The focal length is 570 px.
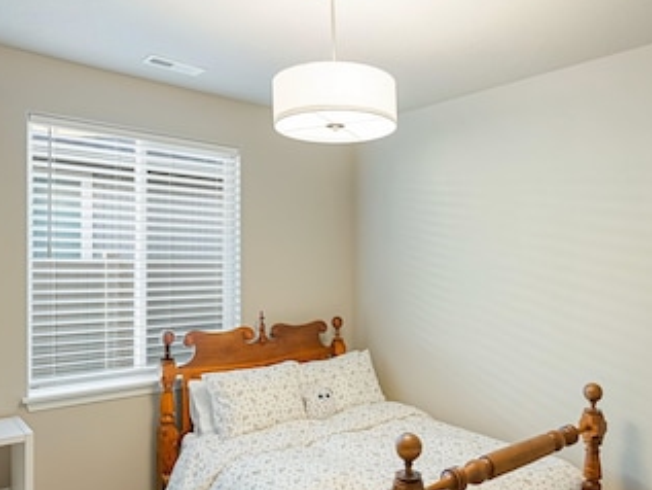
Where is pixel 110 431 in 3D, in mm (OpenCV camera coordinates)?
(-1155, 1029, 3251)

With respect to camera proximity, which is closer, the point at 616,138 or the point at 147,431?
the point at 616,138

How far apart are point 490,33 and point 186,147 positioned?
192 cm

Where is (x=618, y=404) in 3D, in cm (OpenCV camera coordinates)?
(143, 78, 258)

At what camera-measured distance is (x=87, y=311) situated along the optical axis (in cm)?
332

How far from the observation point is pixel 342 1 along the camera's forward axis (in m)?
2.33

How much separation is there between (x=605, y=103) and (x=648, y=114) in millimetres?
235

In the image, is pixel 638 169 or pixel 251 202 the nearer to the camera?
pixel 638 169

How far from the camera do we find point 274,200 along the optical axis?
3913 millimetres

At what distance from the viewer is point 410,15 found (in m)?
2.44

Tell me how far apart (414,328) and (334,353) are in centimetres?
61

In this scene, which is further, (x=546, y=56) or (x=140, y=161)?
(x=140, y=161)

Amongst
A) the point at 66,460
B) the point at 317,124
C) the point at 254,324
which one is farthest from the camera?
the point at 254,324

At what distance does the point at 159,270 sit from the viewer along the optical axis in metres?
3.56

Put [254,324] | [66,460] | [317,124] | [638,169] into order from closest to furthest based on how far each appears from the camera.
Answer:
[317,124] < [638,169] < [66,460] < [254,324]

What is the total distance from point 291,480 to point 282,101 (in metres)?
1.58

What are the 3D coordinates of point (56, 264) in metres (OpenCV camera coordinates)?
(-1.39, 0.12, 3.22)

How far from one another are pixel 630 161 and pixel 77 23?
2584mm

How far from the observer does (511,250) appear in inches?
123

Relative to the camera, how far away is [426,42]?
2705 mm

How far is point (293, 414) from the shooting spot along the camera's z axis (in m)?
3.28

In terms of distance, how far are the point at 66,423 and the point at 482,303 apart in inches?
92.3

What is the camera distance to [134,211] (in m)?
3.48
